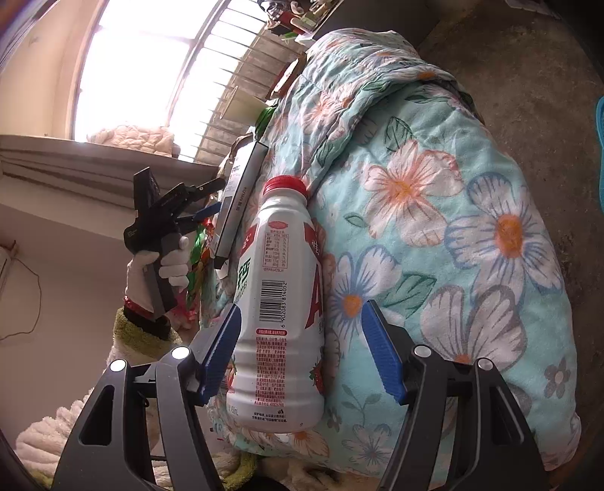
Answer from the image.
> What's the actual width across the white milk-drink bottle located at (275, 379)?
5.9 cm
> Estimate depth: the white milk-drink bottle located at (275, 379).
12.0 cm
